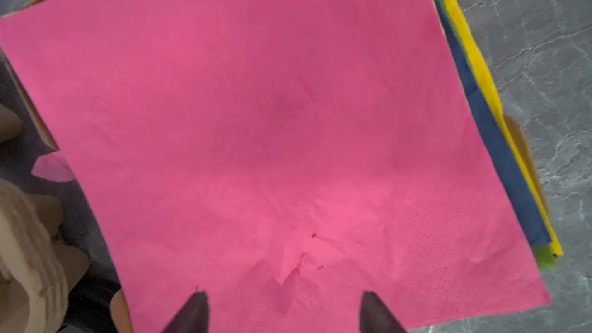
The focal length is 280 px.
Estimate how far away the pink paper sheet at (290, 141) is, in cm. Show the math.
True size ≈ 18.9 cm
Edges: (95, 214), (458, 79)
Size in the image = √((458 − 95)² + (214 − 79)²) = 387 px
Distance from the camera = focal length × true size / size in the image = 280 × 18.9 / 387 = 13.7 cm
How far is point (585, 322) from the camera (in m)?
0.174
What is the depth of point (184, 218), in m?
0.147
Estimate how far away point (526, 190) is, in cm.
12.0
